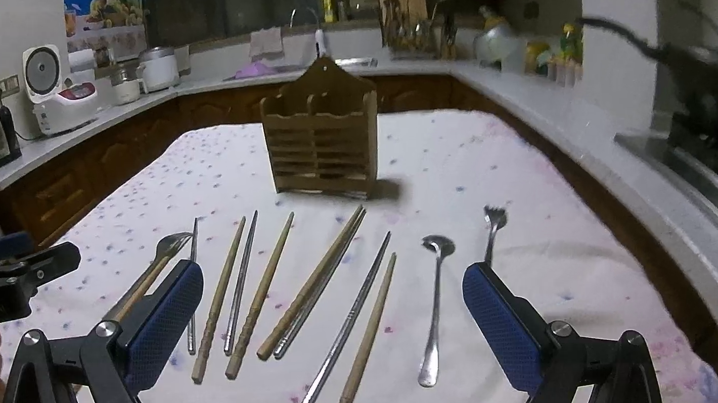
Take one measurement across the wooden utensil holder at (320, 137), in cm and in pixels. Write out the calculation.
Actual size ≈ 18.9 cm
Edge pixels: (319, 57), (319, 191)
Size in pixels = 191 - 57 = 134 px
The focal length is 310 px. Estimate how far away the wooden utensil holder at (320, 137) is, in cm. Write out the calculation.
Distance = focal length * actual size / size in pixels = 310 * 18.9 / 134 = 43.7 cm
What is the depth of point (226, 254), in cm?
32.6
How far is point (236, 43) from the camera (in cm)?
192.0
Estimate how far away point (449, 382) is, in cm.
16.8
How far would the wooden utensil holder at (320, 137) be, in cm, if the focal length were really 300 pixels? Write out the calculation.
Distance = focal length * actual size / size in pixels = 300 * 18.9 / 134 = 42.3 cm
